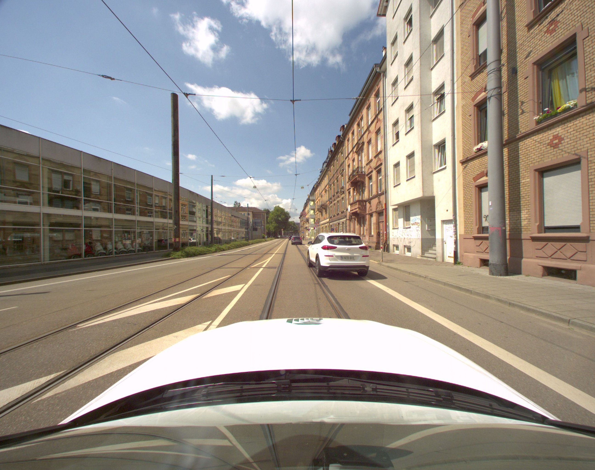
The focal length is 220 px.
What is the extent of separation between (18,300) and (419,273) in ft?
38.5

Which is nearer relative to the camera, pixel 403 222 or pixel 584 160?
pixel 584 160

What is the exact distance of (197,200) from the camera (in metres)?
29.3

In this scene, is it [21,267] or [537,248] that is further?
[21,267]

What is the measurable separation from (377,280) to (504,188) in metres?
5.67

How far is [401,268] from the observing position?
9575 millimetres

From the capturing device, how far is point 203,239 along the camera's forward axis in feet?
102

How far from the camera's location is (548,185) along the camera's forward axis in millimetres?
6789

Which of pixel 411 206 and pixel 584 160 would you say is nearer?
pixel 584 160

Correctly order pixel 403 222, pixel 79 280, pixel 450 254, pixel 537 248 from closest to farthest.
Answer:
pixel 537 248, pixel 79 280, pixel 450 254, pixel 403 222

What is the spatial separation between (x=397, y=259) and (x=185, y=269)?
11.3 metres

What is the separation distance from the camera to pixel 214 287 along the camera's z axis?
6.52 meters

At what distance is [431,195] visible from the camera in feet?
38.8

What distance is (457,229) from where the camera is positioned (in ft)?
33.5

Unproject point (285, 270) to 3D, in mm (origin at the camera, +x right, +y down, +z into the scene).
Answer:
(-719, 1573, 9682)

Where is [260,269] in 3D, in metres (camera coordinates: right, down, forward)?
(-1.82, 1.56, 9.89)

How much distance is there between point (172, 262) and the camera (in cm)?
1376

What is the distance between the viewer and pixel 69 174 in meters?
15.7

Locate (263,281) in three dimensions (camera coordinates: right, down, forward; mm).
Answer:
(-1288, 1562, 7428)

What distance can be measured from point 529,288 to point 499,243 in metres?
2.02

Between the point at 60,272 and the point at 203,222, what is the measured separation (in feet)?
71.2

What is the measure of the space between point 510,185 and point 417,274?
4356 mm

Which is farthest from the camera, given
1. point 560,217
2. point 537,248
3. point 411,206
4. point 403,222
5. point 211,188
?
point 211,188
